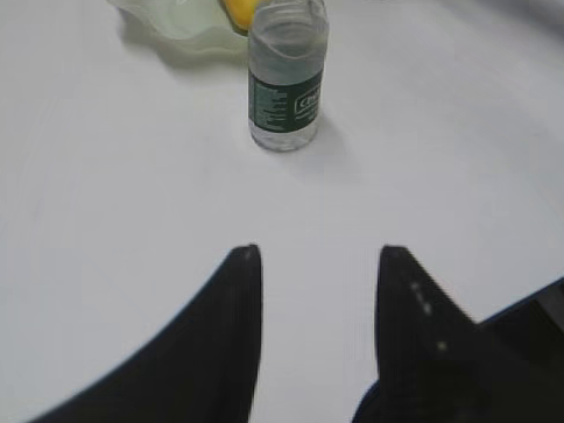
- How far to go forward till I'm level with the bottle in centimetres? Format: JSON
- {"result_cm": 28.4}
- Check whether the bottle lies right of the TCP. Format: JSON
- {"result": false}
